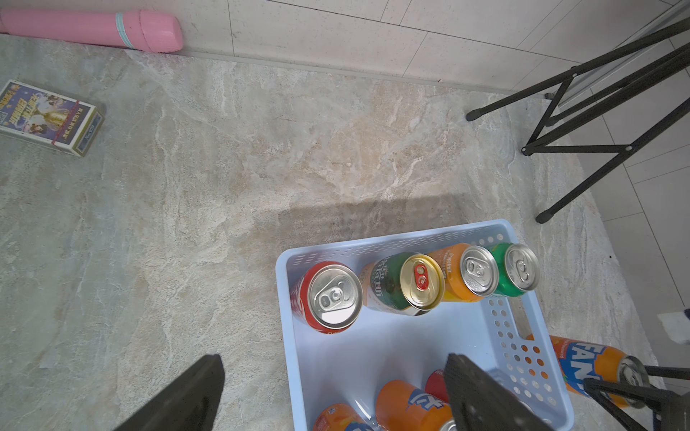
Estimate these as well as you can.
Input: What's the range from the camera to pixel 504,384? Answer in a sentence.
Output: Pixel 504,384 appears at a camera distance of 0.364 m.
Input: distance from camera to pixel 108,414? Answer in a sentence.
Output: The z-distance from the camera to pixel 108,414 is 0.240 m.
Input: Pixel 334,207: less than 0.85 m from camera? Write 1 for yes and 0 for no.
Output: 1
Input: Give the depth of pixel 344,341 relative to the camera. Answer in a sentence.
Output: The camera is separated from pixel 344,341 by 0.318 m.
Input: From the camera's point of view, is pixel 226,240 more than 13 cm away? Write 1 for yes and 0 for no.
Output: 1
